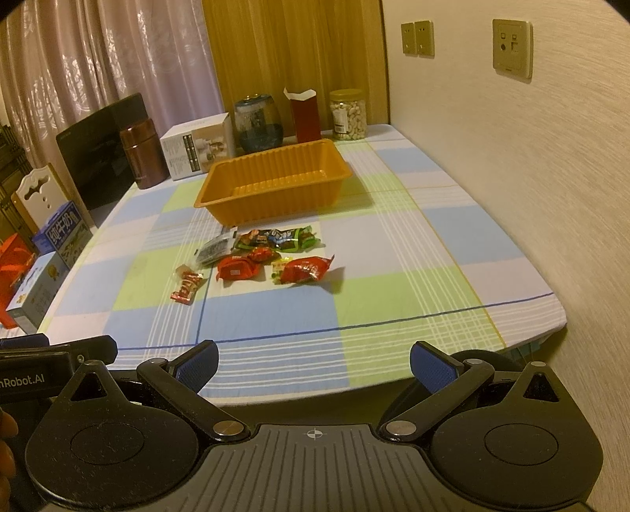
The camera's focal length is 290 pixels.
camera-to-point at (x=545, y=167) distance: 28.2 centimetres.
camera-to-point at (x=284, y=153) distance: 60.9 centimetres.
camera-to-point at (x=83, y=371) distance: 6.5 centimetres.
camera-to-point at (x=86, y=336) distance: 35.6 centimetres.
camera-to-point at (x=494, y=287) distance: 33.0 centimetres.
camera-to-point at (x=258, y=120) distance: 69.8 centimetres.
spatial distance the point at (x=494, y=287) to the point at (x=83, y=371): 40.1 centimetres.
